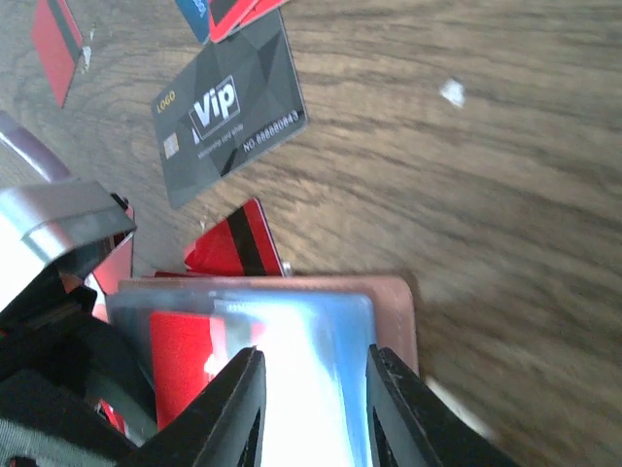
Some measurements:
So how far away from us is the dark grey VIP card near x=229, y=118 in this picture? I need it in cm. 14.5
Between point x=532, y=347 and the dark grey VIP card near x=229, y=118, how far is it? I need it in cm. 12.2
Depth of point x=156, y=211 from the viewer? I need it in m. 0.182
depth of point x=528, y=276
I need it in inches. 3.3
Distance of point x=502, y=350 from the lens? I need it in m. 0.088
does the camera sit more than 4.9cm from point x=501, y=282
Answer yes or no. yes
